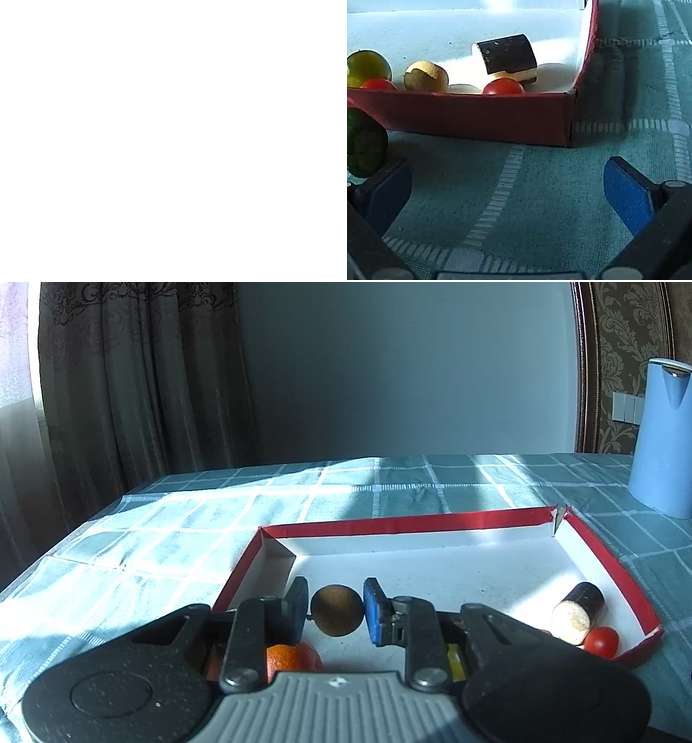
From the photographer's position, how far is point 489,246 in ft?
0.544

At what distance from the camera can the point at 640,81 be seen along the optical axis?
25.2 cm

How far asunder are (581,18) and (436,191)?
0.215 m

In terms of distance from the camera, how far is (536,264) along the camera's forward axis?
0.156 m

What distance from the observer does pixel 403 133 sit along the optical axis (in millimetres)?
228

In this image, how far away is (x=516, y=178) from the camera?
200 millimetres

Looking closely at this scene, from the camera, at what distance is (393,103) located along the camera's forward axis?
21.2 centimetres

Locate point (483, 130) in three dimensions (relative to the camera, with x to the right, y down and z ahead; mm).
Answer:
(-19, -5, 214)

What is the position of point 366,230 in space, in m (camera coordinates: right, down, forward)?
(-0.031, 0.019, 0.074)

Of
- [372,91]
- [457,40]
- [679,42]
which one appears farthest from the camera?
[457,40]

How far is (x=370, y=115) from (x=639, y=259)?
0.641 feet

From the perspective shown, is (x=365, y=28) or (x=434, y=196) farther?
(x=365, y=28)

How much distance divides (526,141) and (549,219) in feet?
0.176

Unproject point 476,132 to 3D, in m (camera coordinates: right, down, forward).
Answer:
(-0.024, -0.004, 0.217)

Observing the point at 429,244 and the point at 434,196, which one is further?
the point at 434,196

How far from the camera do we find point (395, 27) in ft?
1.149

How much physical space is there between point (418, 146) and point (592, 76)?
125mm

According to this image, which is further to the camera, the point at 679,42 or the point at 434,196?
the point at 679,42

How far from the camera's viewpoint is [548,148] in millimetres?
214

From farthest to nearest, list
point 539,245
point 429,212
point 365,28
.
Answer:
point 365,28, point 429,212, point 539,245

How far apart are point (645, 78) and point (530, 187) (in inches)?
4.72

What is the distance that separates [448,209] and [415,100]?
6.3 cm

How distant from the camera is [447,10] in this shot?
0.368 m
